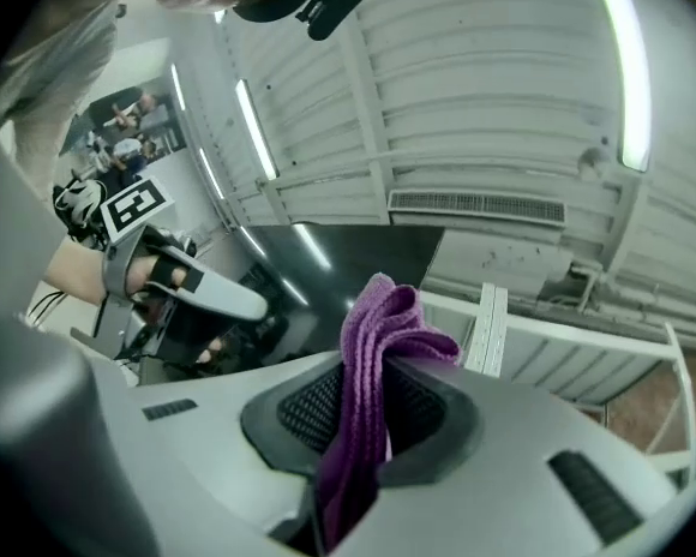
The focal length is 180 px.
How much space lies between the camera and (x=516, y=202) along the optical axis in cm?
76.3

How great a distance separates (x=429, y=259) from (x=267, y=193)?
2934 mm

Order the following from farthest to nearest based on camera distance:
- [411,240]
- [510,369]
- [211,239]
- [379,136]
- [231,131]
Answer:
[211,239] > [231,131] > [379,136] > [510,369] > [411,240]

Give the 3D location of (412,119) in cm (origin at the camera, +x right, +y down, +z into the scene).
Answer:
(45.3, -116.8, 99.6)

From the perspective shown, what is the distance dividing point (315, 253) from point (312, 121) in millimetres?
1918

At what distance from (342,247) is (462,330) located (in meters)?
0.55

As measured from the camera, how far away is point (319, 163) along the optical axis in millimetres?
1802

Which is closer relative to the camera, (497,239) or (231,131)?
(497,239)

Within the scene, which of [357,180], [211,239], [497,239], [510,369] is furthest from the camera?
[211,239]

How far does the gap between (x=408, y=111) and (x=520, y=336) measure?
152.9 centimetres

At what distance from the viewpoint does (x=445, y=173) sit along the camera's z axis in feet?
3.70

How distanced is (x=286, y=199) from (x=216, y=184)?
215.2 cm

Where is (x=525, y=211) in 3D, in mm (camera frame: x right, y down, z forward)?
(1034, -380, 735)

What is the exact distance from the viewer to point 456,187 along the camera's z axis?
114.5 cm

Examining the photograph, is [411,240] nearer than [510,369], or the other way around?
[411,240]

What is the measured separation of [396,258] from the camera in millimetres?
276

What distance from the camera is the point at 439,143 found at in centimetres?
100.6

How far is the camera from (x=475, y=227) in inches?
39.81

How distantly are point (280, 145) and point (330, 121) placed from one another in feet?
3.06

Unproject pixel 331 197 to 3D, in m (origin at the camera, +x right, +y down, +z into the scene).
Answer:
(-0.204, -0.967, 2.039)

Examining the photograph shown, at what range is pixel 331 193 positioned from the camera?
200.8cm

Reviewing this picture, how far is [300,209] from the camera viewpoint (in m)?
2.58

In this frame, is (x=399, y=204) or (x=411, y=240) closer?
(x=411, y=240)
